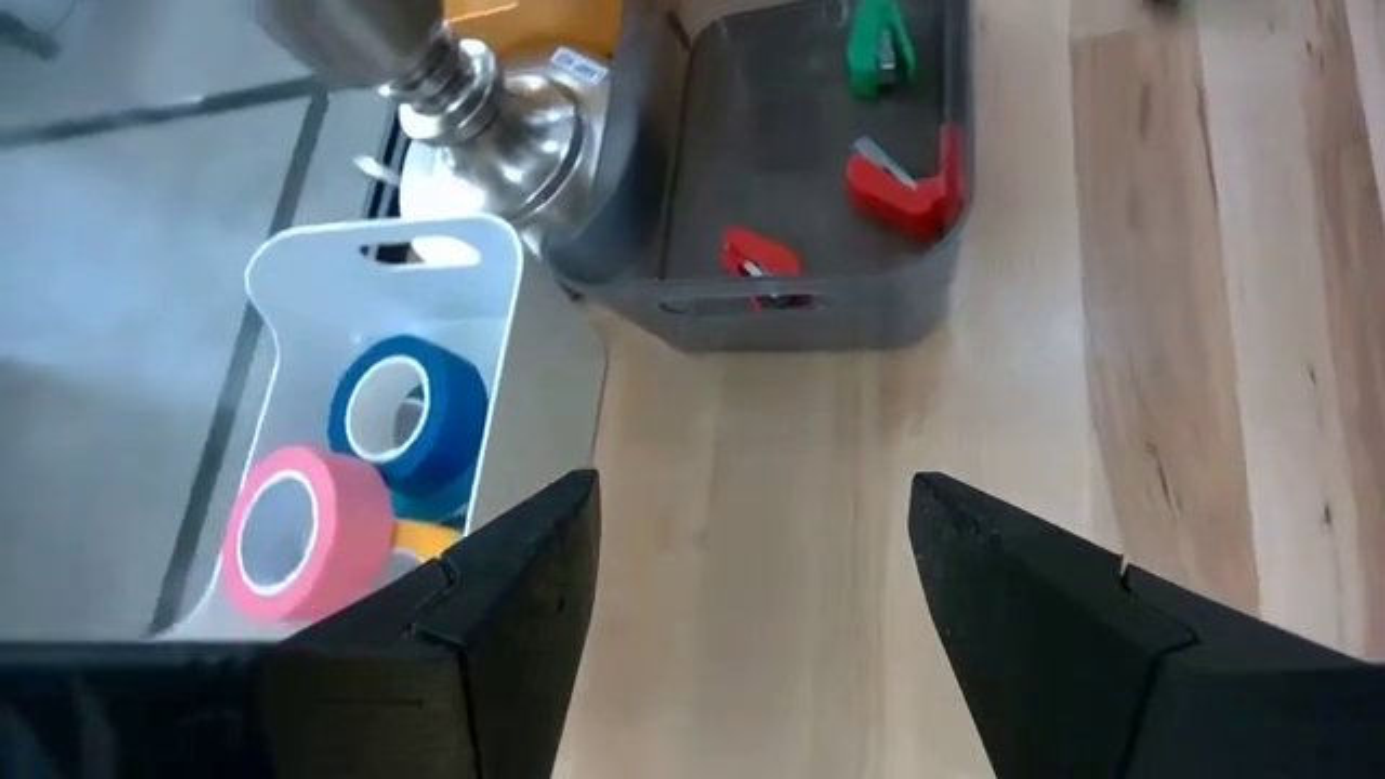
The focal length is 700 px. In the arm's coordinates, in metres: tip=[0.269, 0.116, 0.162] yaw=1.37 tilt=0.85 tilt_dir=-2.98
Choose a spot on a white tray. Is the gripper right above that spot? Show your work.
White tray: at (338, 301)
Going straight down, the gripper lands at: (897, 625)
Gap right in the picture ≈ -0.217 m
Gap up in the picture ≈ 0.139 m
Picture right, in the arm's axes = (cos(yaw), sin(yaw)) = (cos(1.37), sin(1.37)) = (0.199, 0.980)
Picture up, in the arm's axes = (-sin(yaw), cos(yaw)) = (-0.980, 0.199)
Move = gap right × picture right + gap up × picture up = -0.217 × (0.199, 0.980) + 0.139 × (-0.980, 0.199) = (-0.179, -0.185) m
New position = tip + move = (0.269, 0.116) + (-0.179, -0.185) = (0.090, -0.069) m
Distance to move = √((-0.179)² + (-0.185)²) = 0.257 m
Lined up (within 0.02 m)? 0.257 ≥ 0.02, so no
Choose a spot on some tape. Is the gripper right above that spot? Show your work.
Tape: at (310, 533)
Going straight down, the gripper lands at: (897, 625)
Gap right in the picture ≈ -0.192 m
Gap up in the picture ≈ 0.031 m
Picture right, in the arm's axes = (cos(yaw), sin(yaw)) = (cos(1.37), sin(1.37)) = (0.199, 0.980)
Picture up, in the arm's axes = (-sin(yaw), cos(yaw)) = (-0.980, 0.199)
Move = gap right × picture right + gap up × picture up = -0.192 × (0.199, 0.980) + 0.031 × (-0.980, 0.199) = (-0.069, -0.182) m
New position = tip + move = (0.269, 0.116) + (-0.069, -0.182) = (0.200, -0.066) m
Distance to move = √((-0.069)² + (-0.182)²) = 0.195 m
Lined up (within 0.02 m)? 0.195 ≥ 0.02, so no
